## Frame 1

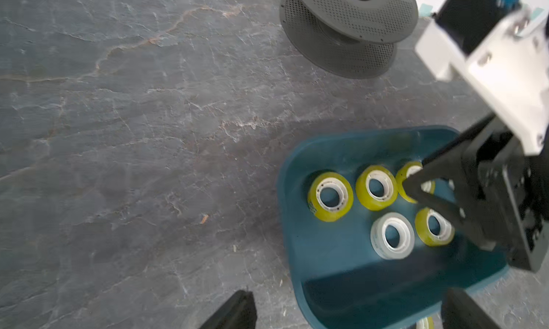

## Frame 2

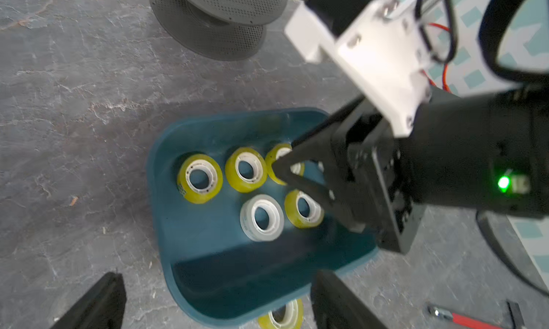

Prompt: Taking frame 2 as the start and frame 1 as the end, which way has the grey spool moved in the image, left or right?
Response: right

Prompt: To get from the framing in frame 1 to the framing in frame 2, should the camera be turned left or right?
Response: right

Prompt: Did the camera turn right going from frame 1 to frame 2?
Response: yes

